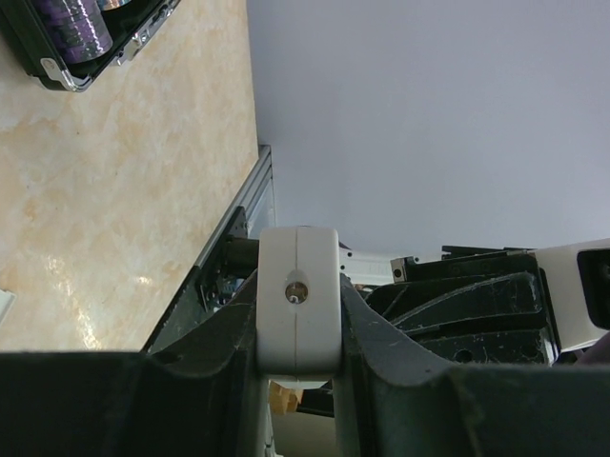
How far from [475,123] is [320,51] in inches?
12.30

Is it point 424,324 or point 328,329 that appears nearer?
point 328,329

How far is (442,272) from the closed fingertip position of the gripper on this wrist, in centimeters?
15.0

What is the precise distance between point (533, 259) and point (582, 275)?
26 millimetres

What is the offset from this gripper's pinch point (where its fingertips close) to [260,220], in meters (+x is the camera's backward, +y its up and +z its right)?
(-0.696, 0.036, -0.089)

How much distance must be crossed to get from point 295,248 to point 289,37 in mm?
721

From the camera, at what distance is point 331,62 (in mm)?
747

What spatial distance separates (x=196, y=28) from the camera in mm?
490

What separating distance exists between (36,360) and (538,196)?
0.930 meters

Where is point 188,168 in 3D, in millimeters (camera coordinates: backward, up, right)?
(-502, 73, -143)

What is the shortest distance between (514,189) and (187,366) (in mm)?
879

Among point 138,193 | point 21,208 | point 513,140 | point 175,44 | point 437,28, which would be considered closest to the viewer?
point 21,208

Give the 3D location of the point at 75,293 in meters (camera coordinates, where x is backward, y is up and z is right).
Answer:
(-0.325, -0.052, -0.184)

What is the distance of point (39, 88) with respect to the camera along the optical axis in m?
0.269

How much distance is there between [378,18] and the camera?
2.274ft

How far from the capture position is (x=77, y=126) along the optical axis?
0.309 meters

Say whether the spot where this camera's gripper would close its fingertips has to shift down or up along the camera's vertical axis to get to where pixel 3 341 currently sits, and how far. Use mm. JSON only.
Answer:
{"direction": "down", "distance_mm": 53}

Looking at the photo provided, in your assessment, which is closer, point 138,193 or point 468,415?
point 468,415

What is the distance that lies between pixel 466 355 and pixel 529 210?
2.366 feet

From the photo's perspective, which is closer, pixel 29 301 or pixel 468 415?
pixel 468 415

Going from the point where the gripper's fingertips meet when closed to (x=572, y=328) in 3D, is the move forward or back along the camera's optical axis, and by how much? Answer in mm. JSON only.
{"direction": "forward", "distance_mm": 79}

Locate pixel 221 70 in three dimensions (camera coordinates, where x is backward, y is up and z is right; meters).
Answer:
(-0.580, 0.223, -0.119)

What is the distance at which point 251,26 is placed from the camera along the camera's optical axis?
733mm

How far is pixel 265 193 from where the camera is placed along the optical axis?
87.2cm

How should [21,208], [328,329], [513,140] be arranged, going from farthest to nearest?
[513,140], [21,208], [328,329]

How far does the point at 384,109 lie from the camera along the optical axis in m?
0.779

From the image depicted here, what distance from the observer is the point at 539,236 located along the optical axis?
87.3 centimetres
